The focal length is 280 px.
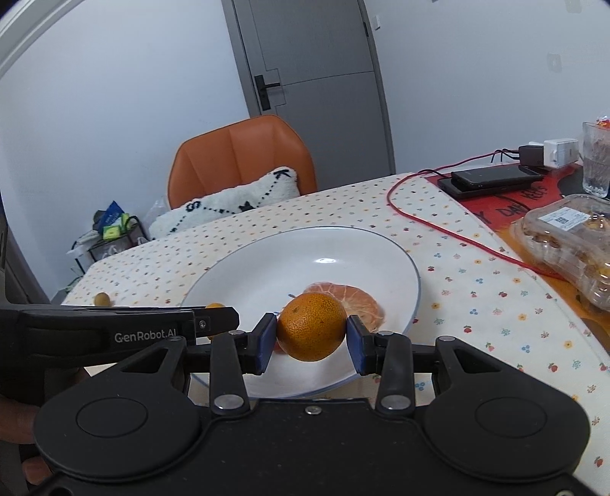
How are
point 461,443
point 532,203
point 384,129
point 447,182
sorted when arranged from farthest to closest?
point 384,129 > point 447,182 > point 532,203 > point 461,443

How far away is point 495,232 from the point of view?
30.0cm

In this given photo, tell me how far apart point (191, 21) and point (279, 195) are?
60.79 inches

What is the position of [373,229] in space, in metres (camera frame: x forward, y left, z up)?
(0.366, -0.078, 0.028)

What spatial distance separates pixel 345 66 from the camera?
155.6 centimetres

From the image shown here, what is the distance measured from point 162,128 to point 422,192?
1.800 meters

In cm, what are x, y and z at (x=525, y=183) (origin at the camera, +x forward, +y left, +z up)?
(37.4, -35.8, 11.5)

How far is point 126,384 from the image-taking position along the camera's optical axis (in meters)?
0.054

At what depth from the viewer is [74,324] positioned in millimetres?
81

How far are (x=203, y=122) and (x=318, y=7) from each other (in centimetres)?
108.5

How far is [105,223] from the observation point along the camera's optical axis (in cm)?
165.2

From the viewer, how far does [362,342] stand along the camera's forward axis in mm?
100

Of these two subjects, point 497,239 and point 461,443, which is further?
point 497,239

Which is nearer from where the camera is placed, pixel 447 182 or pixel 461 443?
pixel 461 443

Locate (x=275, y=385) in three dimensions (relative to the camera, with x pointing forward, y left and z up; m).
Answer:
(0.187, 0.027, -0.096)

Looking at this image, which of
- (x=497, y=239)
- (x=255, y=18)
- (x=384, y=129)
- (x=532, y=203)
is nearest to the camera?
(x=497, y=239)

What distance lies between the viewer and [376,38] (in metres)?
1.410

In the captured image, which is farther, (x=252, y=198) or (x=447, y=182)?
(x=252, y=198)

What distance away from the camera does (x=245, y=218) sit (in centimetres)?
50.0

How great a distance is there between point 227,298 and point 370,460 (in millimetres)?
257

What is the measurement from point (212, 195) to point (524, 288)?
2.652 ft

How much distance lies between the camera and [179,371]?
72 mm

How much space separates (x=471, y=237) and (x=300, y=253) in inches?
7.86
